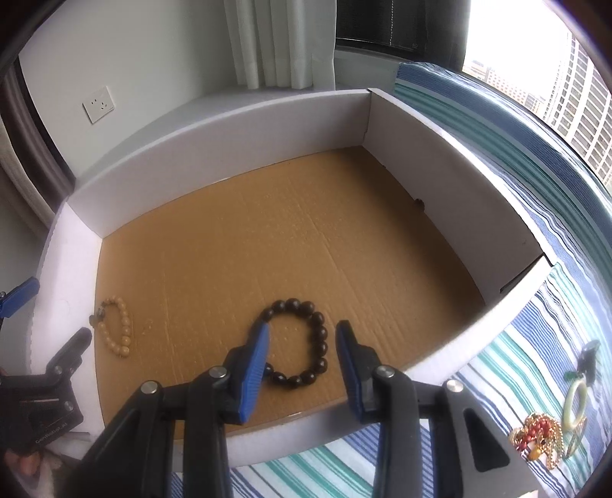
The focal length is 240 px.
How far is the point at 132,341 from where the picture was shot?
183 millimetres

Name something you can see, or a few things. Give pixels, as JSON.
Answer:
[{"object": "wall socket", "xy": [98, 104]}, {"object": "striped blue-green cloth", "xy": [527, 344]}, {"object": "pale green bangle", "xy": [576, 402]}, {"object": "black bead bracelet", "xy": [301, 340]}]

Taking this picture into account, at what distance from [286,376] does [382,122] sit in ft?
1.00

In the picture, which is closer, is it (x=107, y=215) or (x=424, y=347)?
(x=424, y=347)

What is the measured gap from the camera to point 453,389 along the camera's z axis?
0.06 metres

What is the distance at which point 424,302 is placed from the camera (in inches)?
7.48

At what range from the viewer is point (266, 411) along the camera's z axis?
0.507 feet

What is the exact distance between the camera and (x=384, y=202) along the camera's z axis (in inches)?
9.87

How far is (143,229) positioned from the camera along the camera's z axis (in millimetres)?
254

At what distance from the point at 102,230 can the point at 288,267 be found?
28.6 centimetres

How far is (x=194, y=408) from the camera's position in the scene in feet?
0.19

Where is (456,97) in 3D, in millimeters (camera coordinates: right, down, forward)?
(319, -345, 311)

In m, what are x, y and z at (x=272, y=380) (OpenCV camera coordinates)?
(-0.022, 0.090, 0.166)

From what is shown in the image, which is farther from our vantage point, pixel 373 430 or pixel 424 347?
pixel 424 347

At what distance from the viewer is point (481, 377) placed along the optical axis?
0.496 feet

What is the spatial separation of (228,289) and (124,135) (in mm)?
675

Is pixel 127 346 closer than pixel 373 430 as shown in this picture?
No

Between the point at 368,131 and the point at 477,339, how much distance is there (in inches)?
11.64
